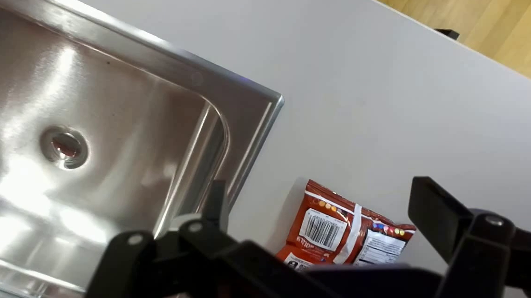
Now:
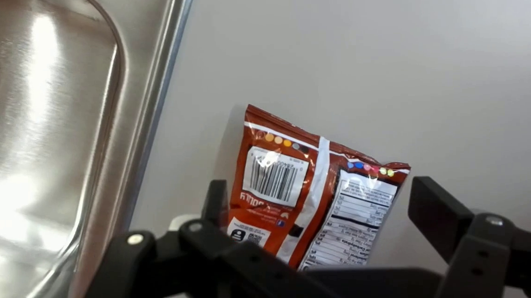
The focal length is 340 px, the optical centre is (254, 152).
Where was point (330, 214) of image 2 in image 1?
[358, 258]
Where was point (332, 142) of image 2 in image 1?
[363, 208]
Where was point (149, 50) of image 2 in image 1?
[245, 139]
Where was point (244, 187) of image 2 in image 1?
[300, 233]
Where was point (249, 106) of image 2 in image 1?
[310, 180]
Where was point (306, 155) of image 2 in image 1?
[346, 218]
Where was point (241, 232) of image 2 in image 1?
[295, 263]
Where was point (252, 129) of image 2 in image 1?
[310, 197]
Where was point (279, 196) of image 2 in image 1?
[325, 244]
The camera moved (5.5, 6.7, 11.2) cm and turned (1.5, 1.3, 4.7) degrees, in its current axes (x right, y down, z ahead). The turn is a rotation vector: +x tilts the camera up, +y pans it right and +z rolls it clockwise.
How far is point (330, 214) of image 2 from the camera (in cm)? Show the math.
Match in image 1: (358, 258)
Lens distortion: small
With the camera's turn undone = (358, 258) rotated by (-1.5, -1.3, -4.7) degrees = (359, 258)
Shift in y = 258 − 214 = 44 px
Pixels from centre = 258 − 152 = 106 px
Depth = (focal length × move down − pixels from centre × move ahead) / shift = (340 × 6.7 − 106 × 11.2) / 44 = (2278 − 1187.2) / 44 = 1090.8 / 44 = 24.8 cm
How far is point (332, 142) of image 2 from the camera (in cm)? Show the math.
Match in image 1: (363, 208)
Lens distortion: small
With the camera's turn undone = (363, 208) rotated by (-1.5, -1.3, -4.7) degrees = (360, 208)
Shift in y = 208 − 142 = 66 px
Pixels from centre = 208 − 152 = 56 px
Depth = (focal length × move down − pixels from centre × move ahead) / shift = (340 × 6.7 − 56 × 11.2) / 66 = (2278 − 627.2) / 66 = 1650.8 / 66 = 25.0 cm
